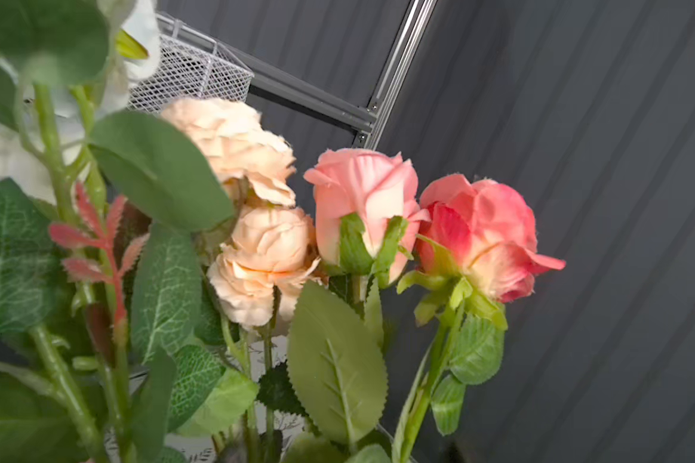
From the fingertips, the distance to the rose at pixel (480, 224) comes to 13.4 cm.
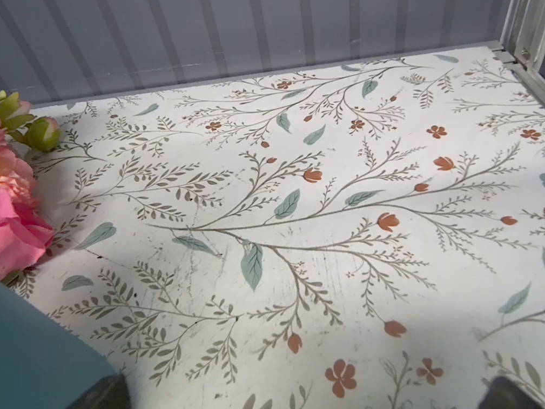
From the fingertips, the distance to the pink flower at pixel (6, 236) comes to 23.8 cm.
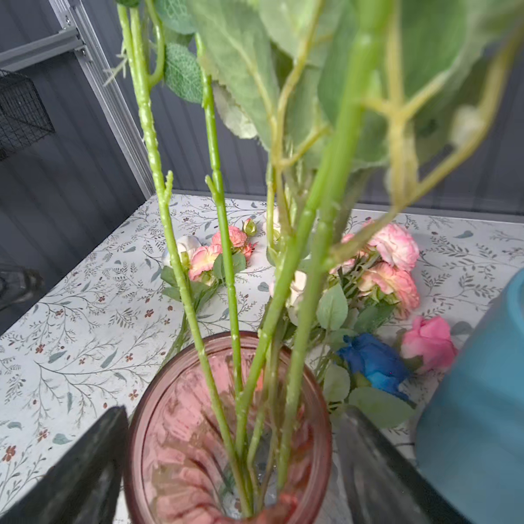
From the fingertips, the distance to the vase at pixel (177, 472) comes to 8.0 cm.
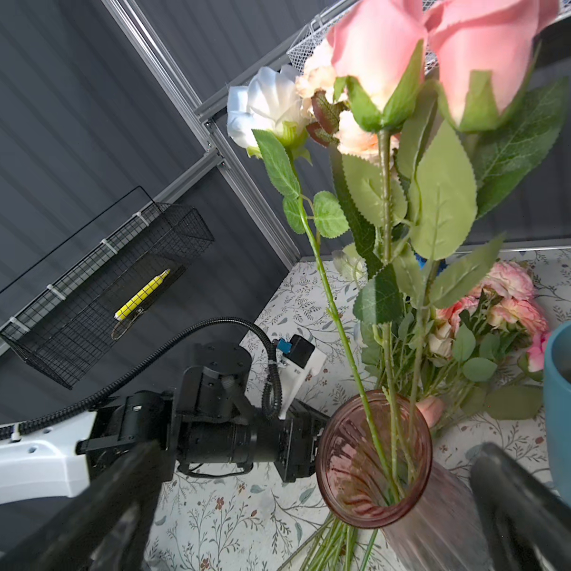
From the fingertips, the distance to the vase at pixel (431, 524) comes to 24.7 cm.
